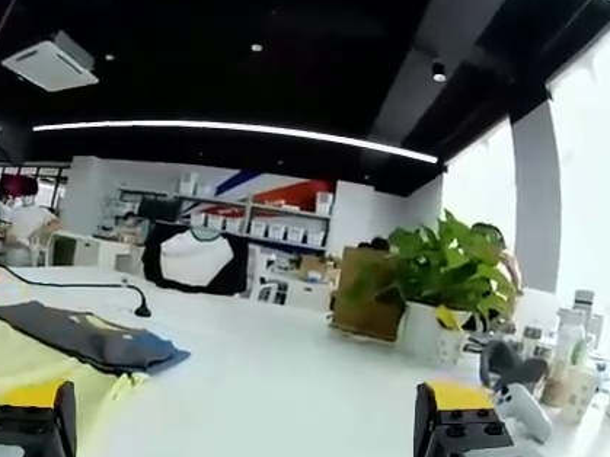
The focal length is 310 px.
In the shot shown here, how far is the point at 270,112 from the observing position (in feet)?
13.28

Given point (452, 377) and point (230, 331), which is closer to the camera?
point (452, 377)

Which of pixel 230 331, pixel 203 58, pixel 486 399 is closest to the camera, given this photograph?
pixel 486 399

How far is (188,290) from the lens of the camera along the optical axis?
105.3cm

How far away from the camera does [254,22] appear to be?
2.29m

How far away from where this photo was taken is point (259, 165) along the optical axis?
570.7 cm

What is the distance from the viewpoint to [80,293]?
0.61 m

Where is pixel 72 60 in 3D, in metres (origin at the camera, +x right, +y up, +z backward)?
(-2.215, 1.793, -2.088)

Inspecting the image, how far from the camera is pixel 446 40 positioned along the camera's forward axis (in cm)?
192.8

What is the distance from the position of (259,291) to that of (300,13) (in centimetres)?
253.6

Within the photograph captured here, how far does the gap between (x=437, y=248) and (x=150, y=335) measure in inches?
24.86

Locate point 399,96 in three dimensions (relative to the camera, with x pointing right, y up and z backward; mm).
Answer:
(1049, 1382, -2950)

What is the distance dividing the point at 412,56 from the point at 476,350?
2375 millimetres

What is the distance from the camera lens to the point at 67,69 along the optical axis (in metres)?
2.19

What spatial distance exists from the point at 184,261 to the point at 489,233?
1.13 metres

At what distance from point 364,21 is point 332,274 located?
2460 mm

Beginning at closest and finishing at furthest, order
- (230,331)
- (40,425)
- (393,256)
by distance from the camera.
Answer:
(40,425) < (230,331) < (393,256)

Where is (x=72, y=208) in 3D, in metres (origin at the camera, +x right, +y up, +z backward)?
(-4.645, 0.482, -4.909)

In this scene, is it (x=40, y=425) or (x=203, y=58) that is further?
(x=203, y=58)

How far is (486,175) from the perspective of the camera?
3.03 metres

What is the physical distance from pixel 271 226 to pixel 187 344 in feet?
15.88

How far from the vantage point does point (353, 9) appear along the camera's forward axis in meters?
2.00

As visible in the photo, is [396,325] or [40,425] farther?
[396,325]
